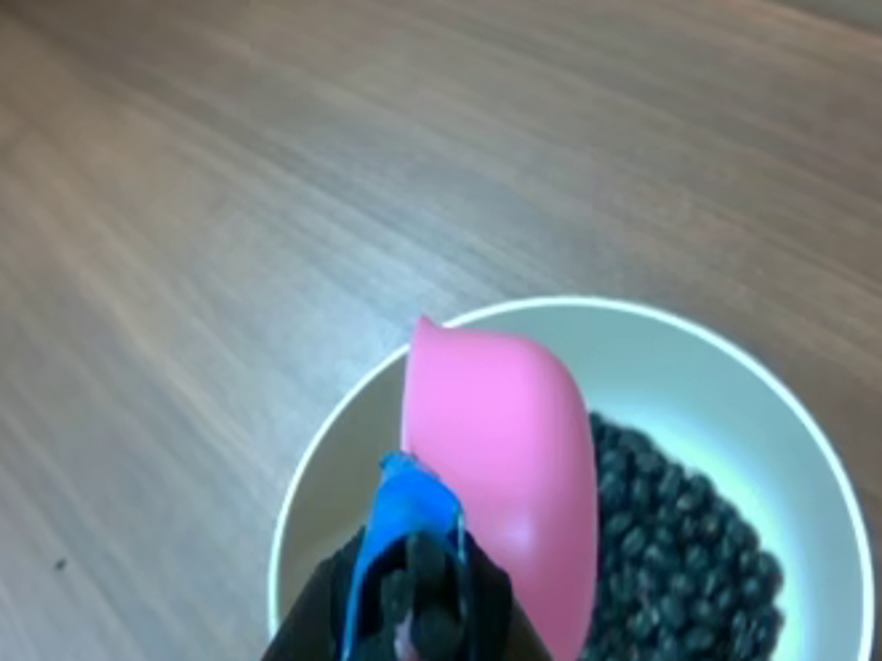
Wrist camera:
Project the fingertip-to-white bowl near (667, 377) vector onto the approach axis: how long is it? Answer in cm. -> 17.7 cm.
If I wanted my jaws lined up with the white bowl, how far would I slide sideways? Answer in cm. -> Right 8.4 cm.
